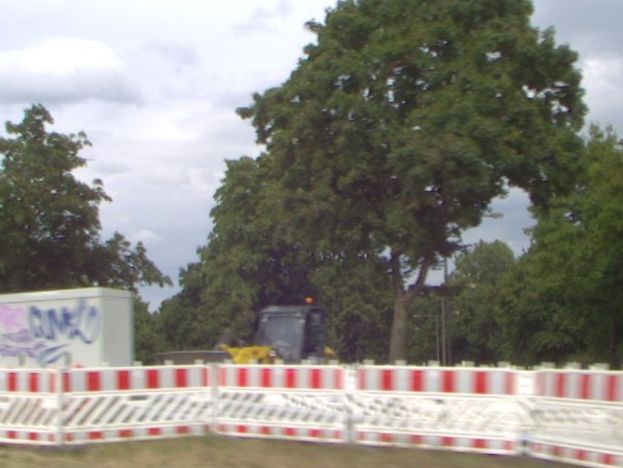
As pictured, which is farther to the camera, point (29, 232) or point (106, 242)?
point (106, 242)

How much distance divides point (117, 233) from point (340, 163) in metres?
11.6

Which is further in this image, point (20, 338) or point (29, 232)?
point (29, 232)

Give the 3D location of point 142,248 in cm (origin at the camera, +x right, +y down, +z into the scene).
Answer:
(-684, 59, 3667)

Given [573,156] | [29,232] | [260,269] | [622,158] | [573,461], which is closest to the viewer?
[573,461]

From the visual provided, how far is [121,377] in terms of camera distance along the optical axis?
39.0 ft

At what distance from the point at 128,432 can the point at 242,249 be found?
136 ft

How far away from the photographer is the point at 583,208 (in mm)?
54333

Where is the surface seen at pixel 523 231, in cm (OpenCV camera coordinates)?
(1249, -4, 5478)

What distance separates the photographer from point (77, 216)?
33420 millimetres

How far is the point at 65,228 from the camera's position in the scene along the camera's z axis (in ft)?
111

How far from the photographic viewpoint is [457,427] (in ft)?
43.6

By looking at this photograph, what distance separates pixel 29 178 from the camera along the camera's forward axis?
3147 centimetres

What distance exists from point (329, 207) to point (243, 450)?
17.6 m

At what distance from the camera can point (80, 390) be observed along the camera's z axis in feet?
38.1

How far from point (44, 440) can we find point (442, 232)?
1962cm

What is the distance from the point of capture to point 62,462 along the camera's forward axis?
1057cm

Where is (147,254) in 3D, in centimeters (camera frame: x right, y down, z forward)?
(-667, 84, 3710)

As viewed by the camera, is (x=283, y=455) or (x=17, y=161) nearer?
(x=283, y=455)

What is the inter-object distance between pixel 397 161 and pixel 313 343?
578cm

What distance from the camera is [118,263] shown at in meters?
36.0

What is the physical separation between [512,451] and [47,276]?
26809mm

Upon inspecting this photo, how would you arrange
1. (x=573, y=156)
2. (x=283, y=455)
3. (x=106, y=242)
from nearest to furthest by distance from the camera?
(x=283, y=455), (x=573, y=156), (x=106, y=242)
